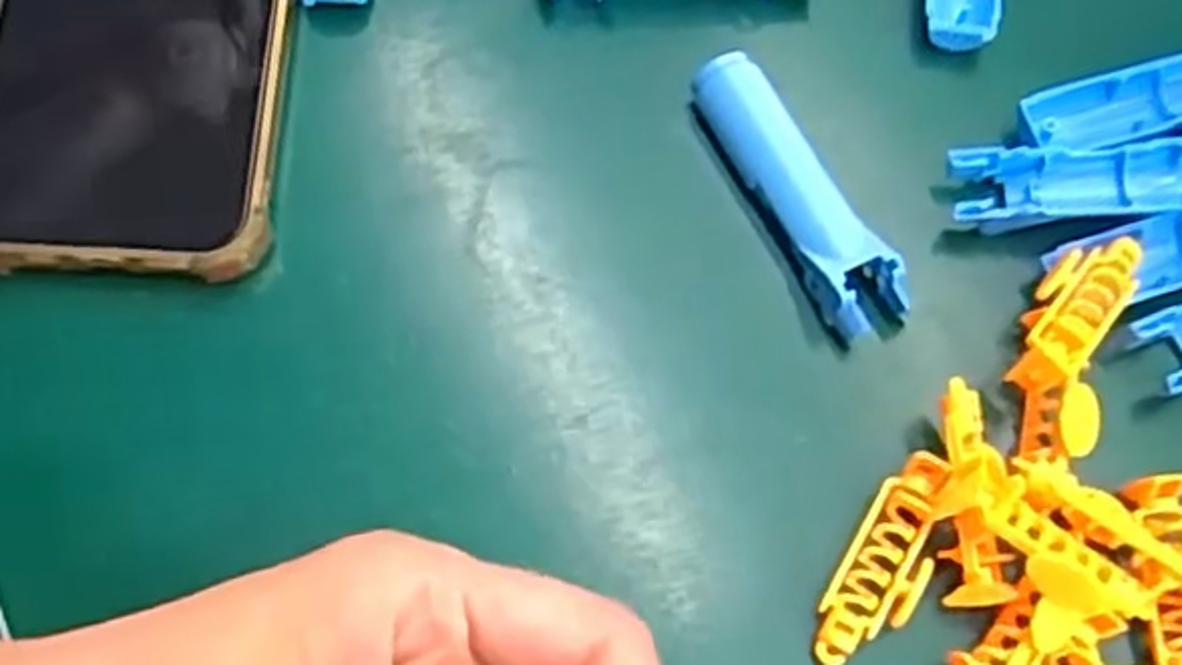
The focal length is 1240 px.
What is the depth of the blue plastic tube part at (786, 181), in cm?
29.6
